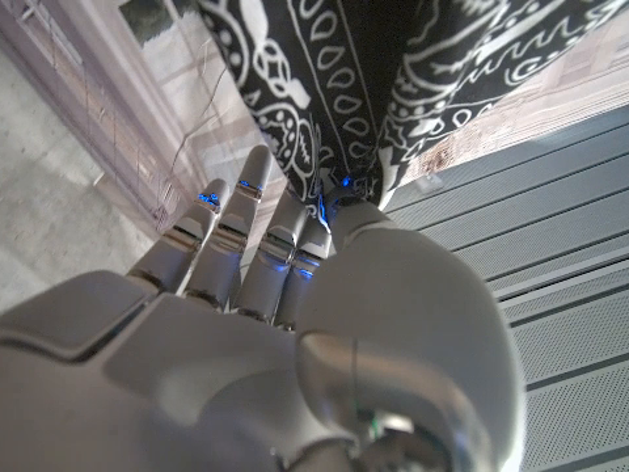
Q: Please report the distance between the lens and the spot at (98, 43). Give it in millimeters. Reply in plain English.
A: The spot at (98, 43) sits 478 mm from the camera.
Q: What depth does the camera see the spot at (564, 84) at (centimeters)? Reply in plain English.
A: In camera coordinates, the spot at (564, 84) has a depth of 70.9 cm.
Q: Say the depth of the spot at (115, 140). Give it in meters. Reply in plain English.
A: Along the camera's viewing axis, the spot at (115, 140) is 0.568 m out.
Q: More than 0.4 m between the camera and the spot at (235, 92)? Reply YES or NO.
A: YES.
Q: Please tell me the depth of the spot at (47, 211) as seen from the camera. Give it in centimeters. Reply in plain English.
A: The estimated depth of the spot at (47, 211) from the camera is 53.5 cm.
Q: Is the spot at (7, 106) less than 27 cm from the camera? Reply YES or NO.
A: NO.
